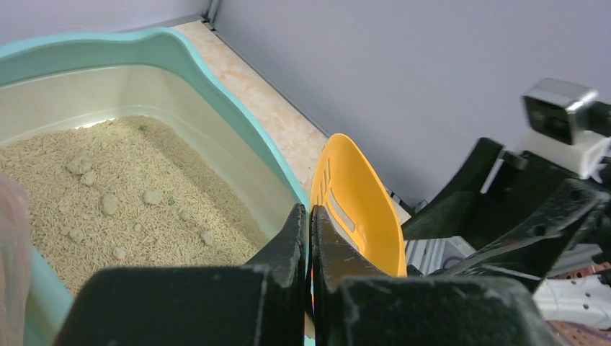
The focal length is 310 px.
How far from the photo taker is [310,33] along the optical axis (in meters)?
0.712

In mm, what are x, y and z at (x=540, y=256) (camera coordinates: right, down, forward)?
(168, 61, 225)

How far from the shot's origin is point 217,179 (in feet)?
1.703

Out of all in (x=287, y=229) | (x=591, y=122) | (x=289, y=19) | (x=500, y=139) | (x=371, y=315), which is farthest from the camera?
(x=289, y=19)

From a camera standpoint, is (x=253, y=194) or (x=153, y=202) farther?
(x=253, y=194)

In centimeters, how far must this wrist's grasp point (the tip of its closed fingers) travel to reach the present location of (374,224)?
7.2

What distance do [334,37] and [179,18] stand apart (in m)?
0.371

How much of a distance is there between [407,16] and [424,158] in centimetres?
31.7

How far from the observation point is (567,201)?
216 mm

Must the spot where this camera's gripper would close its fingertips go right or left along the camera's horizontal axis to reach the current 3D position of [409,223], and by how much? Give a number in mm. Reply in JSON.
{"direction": "right", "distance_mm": 90}

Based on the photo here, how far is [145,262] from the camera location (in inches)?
15.39

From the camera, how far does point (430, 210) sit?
0.282 metres

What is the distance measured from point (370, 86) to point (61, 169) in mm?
591

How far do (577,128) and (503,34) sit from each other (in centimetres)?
41.3

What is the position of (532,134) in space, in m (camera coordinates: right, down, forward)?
(0.190, -0.033, 0.263)

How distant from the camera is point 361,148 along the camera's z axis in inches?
31.96

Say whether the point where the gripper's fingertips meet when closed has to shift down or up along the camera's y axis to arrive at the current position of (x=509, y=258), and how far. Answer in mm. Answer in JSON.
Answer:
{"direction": "down", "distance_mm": 43}

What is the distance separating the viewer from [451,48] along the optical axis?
0.599m

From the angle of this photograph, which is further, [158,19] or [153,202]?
[158,19]

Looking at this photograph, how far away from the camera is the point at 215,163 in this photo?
0.526m

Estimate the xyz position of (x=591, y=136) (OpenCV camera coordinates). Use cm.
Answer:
(21.1, -2.7, 23.1)

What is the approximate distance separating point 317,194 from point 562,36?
0.595 metres

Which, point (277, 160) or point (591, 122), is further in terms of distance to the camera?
point (277, 160)

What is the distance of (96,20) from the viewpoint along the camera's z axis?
0.564 metres

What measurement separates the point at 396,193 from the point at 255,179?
18.22 inches

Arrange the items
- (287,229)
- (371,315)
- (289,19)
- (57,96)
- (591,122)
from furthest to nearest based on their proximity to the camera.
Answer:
(289,19), (57,96), (591,122), (287,229), (371,315)

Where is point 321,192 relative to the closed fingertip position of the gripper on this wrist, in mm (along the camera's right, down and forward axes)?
(6, -9, 20)
